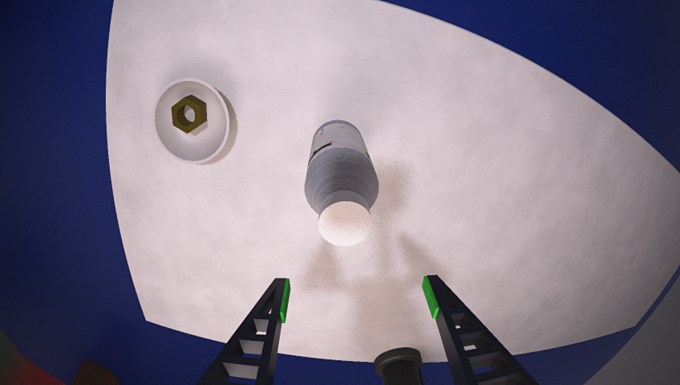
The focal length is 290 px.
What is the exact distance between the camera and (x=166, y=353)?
150.8cm

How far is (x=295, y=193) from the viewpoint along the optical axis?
31.6 cm

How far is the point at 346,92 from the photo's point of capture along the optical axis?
0.882 ft

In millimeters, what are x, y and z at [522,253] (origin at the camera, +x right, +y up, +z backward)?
(276, -93, -375)

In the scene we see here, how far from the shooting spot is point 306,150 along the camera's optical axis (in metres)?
0.29

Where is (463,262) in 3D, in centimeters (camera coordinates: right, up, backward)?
(17.2, -9.8, -37.3)

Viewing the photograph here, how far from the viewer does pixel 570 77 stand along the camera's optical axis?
81.9 centimetres

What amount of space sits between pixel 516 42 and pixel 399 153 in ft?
2.82

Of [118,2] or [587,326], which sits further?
[587,326]

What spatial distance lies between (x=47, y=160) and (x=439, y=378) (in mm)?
2701

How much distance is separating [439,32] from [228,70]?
0.21m

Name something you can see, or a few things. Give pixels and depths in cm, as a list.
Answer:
- bowl (202, 136): 27.7 cm
- nut (181, 117): 25.8 cm
- bottle (341, 183): 17.4 cm

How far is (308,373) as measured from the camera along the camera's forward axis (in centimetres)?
157.1

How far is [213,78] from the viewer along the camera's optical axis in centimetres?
25.5

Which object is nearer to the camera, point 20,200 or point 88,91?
point 88,91

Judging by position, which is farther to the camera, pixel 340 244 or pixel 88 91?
pixel 88 91

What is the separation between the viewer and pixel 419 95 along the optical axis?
0.890 feet

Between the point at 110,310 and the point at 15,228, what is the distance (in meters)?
0.90
